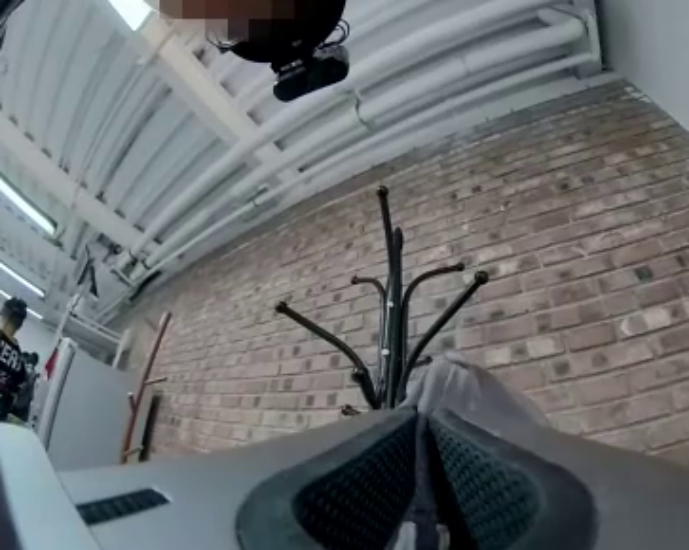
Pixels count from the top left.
Q1. How far apart are the surface at <171, 255> and the surface at <316, 131> in real space, point to point?
A1. Around 165.0 cm

Q2. How far apart are the surface at <215, 418> and the surface at <547, 266> in real space, point to point?
A2. Around 133.9 cm

Q3. How far apart are the surface at <262, 190> and the surface at <454, 211> in real space, point to point?
A3. Around 115.1 cm

Q4. What's the depth of the surface at <454, 211> in this frame?
A4. Around 91.1 cm

Q5. How much more distant from the viewpoint is the surface at <215, 418> than the surface at <547, 266>?
A5. Around 53.3 cm

Q6. Tell me the distance between the camera and the surface at <262, 190>.
A6. Around 164.3 cm

